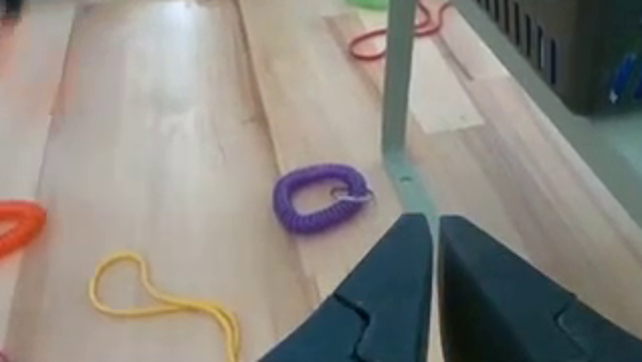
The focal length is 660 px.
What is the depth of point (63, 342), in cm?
29.4
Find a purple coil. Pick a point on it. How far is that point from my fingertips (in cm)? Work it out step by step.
Where the fingertips would meet: at (443, 238), depth ≈ 10.9 cm
Purple coil: at (301, 223), depth ≈ 34.4 cm
Ahead = object depth − fingertip depth = 34.4 − 10.9 = 23.5 cm
Right of the fingertips ≈ -5.1 cm
Down from the fingertips ≈ 3.2 cm
Total distance = √(ahead² + right² + down²) = √(23.5² + (-5.1)² + 3.2²) = 24.3 cm
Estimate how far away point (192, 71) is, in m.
0.476
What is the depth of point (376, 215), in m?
0.355
